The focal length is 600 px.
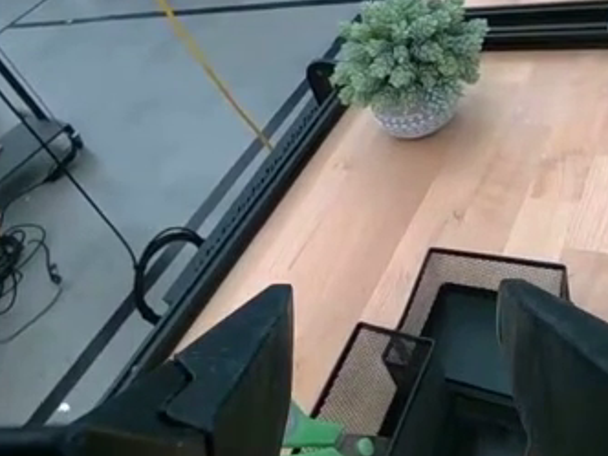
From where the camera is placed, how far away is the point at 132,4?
13.920 ft

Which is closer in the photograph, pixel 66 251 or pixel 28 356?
pixel 28 356

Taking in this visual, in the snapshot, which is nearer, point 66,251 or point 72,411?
point 72,411

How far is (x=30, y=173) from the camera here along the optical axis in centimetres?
277.7

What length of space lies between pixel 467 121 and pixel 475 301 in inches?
9.52

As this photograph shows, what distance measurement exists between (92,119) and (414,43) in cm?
286.6

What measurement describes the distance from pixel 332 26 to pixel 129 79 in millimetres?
1216

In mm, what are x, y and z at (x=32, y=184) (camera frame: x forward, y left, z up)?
(2800, 1250, 206)

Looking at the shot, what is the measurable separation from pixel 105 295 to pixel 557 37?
1.780 m

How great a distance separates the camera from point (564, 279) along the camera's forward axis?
0.414 metres

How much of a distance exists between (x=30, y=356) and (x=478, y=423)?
1.925 m

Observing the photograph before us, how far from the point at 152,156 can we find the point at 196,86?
20.77 inches

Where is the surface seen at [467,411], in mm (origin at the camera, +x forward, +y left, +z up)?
(386, -107, -119)

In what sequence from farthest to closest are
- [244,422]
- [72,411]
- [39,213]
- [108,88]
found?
[108,88] > [39,213] > [72,411] > [244,422]

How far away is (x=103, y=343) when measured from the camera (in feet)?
6.270

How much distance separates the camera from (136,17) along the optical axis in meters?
4.020

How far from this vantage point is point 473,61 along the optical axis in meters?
0.569

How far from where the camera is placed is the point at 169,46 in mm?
3450

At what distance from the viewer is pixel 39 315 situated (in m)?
2.137

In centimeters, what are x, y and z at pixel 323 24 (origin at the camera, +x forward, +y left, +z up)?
(291.8, -9.9, 101.8)

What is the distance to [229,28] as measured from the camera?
332.6 centimetres

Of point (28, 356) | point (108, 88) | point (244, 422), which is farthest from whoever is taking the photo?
point (108, 88)
